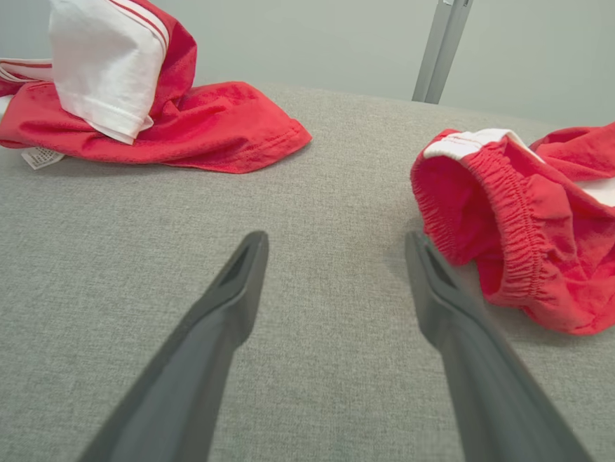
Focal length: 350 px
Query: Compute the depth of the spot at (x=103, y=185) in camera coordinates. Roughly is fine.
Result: about 26 centimeters
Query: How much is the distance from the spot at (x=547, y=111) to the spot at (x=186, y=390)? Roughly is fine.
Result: about 99 centimeters
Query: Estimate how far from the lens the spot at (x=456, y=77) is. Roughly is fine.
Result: about 76 centimeters
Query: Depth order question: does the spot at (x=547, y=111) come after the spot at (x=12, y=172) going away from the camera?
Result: yes
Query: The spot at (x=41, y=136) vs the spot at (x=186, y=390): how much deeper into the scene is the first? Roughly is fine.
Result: about 19 centimeters
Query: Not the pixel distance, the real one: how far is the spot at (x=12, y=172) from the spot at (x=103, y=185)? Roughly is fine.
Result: about 8 centimeters
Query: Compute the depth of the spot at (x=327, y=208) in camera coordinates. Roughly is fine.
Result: about 26 centimeters
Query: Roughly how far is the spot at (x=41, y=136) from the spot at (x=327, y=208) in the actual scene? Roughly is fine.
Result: about 21 centimeters
